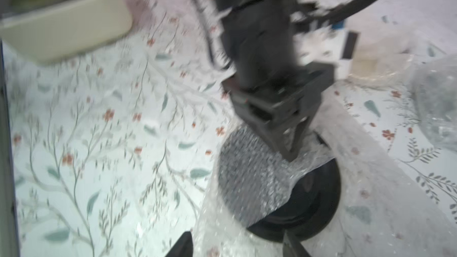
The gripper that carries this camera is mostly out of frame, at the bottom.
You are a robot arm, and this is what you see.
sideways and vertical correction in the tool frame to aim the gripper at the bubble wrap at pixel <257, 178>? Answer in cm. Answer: right by 2.5cm; down by 4.8cm
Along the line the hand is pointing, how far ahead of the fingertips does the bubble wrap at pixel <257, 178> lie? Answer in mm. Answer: 122mm
